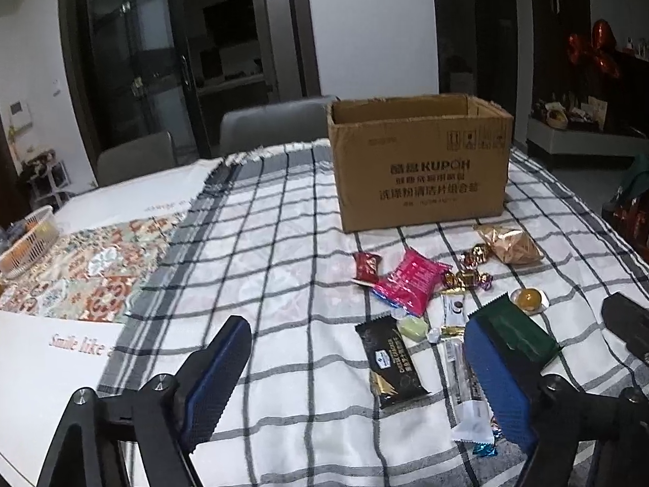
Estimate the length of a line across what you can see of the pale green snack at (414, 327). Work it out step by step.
Physical size ≈ 2.9 cm
Edge pixels: (398, 319), (426, 333)
Size in the image = √((426 − 398)² + (333 − 319)²) = 31 px
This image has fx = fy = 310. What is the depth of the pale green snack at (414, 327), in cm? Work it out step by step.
Distance from the camera = focal length × physical size / size in the image = 310 × 2.9 / 31 = 29.0 cm
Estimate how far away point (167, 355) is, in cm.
26.9
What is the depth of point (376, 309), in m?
0.308
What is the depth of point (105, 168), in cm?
78.8
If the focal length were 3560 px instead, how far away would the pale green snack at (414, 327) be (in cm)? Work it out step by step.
Distance from the camera = focal length × physical size / size in the image = 3560 × 2.9 / 31 = 333.0 cm
